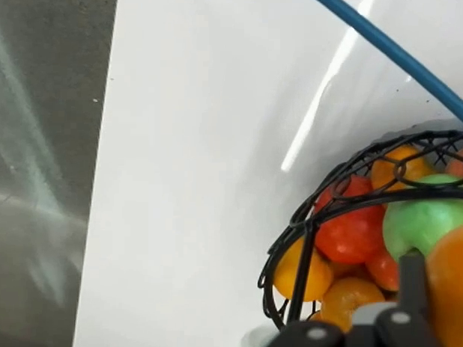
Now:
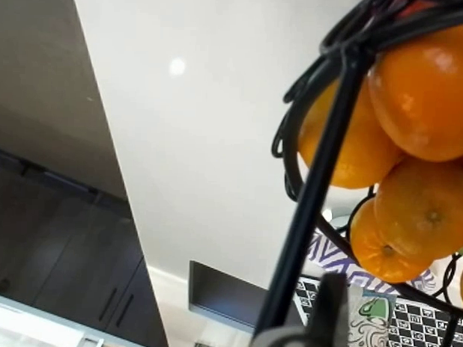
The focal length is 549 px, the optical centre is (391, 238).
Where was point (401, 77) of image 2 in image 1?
[333, 234]
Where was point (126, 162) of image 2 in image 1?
[82, 321]
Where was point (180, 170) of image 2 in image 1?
[133, 322]
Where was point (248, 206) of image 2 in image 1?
[190, 345]
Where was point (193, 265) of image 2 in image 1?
out of view
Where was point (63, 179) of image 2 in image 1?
out of view
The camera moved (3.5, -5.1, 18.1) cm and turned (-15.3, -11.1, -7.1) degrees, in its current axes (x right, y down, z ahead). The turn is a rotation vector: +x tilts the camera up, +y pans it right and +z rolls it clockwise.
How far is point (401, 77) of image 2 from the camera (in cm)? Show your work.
In image 1: (333, 234)
Lens distortion: small
Without the rotation = (333, 234) rotated by (15.3, 11.1, 7.1) degrees = (450, 83)
Disparity in x = 450 − 401 = 49 px
Pixels from centre = 450 − 391 = 59 px
Depth = (focal length × move right − pixels from centre × move ahead) / disparity = (549 × 3.5 − 59 × 18.1) / 49 = (1921.5 − 1067.9) / 49 = 853.6 / 49 = 17.4 cm
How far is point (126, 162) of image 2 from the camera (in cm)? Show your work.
In image 1: (82, 321)
Lens distortion: small
Without the rotation = (82, 321) rotated by (15.3, 11.1, 7.1) degrees = (211, 143)
Disparity in x = 211 − 126 = 85 px
Pixels from centre = 211 − 391 = -180 px
Depth = (focal length × move right − pixels from centre × move ahead) / disparity = (549 × 3.5 − (-180) × 18.1) / 85 = (1921.5 − (-3258)) / 85 = 5179.5 / 85 = 60.9 cm
